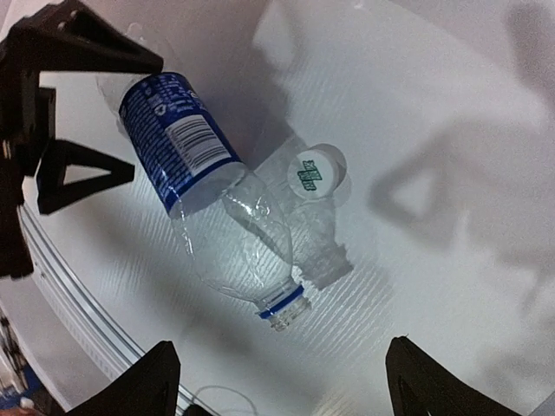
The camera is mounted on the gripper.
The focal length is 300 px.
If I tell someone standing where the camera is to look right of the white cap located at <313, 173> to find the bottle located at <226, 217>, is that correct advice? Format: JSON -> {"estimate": "no"}
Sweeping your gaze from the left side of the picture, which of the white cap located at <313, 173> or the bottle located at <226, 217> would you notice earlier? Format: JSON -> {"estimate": "the bottle"}
